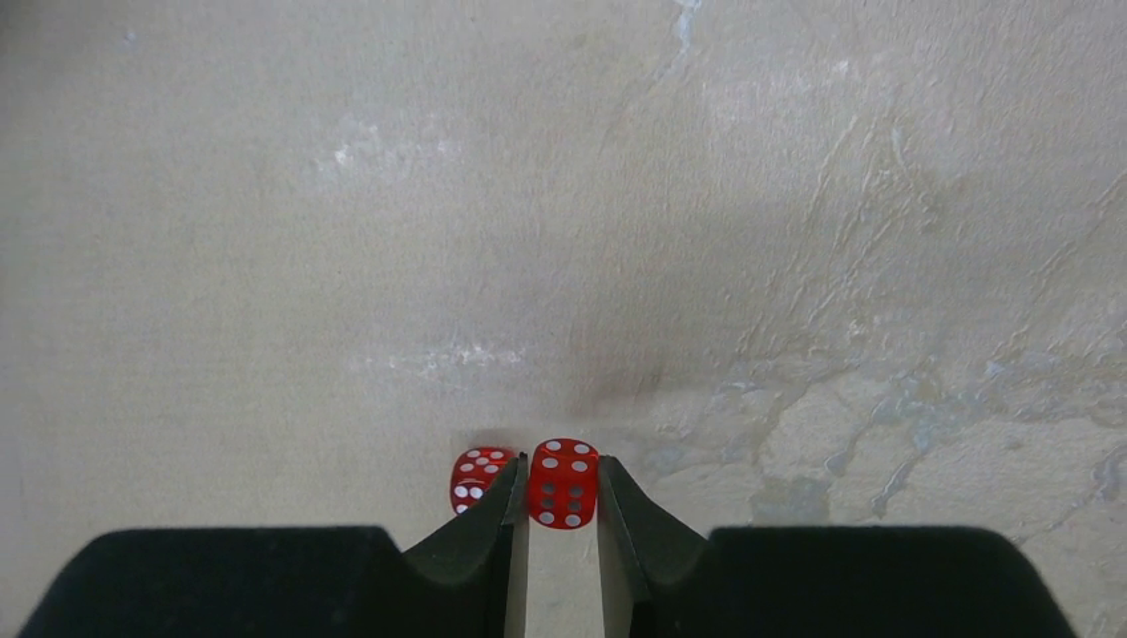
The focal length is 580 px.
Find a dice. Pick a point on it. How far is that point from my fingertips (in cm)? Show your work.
Where the fingertips would meet: pixel (564, 468), depth ≈ 14.6 cm
Dice: pixel (565, 459), depth ≈ 13.9 cm
Ahead = object depth - fingertip depth = 13.9 - 14.6 = -0.7 cm
Right of the fingertips ≈ 0.0 cm
Down from the fingertips ≈ -0.4 cm
Total distance = √(ahead² + right² + down²) = √((-0.7)² + 0.0² + (-0.4)²) = 0.8 cm
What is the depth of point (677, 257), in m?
0.162
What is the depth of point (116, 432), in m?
0.205
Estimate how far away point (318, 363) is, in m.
0.186
